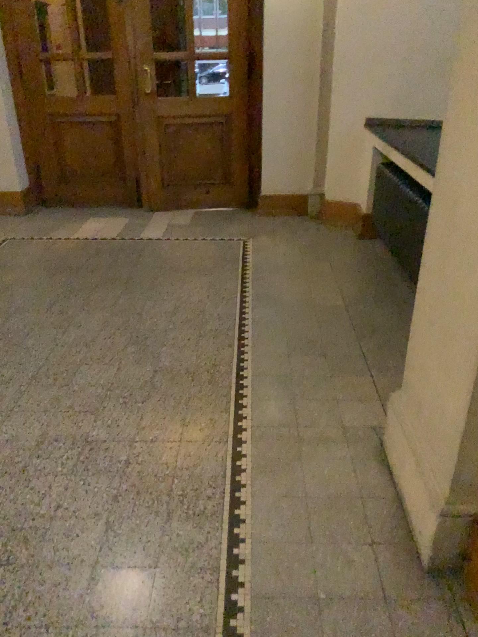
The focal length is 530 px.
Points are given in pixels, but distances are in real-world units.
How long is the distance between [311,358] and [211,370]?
1.77 ft

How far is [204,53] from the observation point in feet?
16.0

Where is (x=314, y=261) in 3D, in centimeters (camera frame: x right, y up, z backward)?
(58, 45, -410)

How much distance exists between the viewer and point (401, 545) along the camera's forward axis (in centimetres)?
176

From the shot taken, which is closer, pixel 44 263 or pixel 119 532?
pixel 119 532

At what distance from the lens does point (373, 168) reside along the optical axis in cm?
392

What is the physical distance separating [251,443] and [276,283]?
1.70 metres

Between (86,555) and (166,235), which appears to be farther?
(166,235)

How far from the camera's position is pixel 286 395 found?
8.29 ft

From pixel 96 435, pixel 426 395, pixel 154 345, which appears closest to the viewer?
pixel 426 395

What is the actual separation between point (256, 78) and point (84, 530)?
4.31 m

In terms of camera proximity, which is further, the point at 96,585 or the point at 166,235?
the point at 166,235

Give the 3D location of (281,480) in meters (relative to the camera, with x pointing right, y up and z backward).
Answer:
(0.16, -0.62, -2.03)

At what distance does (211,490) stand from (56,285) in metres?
2.29

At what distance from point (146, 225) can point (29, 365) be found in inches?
96.8

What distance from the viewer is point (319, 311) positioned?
10.9ft

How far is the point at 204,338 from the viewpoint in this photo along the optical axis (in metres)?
3.04

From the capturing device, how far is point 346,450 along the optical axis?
85.6 inches

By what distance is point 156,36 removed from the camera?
4746mm

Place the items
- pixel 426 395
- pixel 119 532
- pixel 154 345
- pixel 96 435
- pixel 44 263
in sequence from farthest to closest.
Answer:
pixel 44 263, pixel 154 345, pixel 96 435, pixel 119 532, pixel 426 395

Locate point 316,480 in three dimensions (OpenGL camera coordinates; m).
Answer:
(0.30, -0.62, -2.02)

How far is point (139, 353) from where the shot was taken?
2.90 metres

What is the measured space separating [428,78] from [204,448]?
346cm
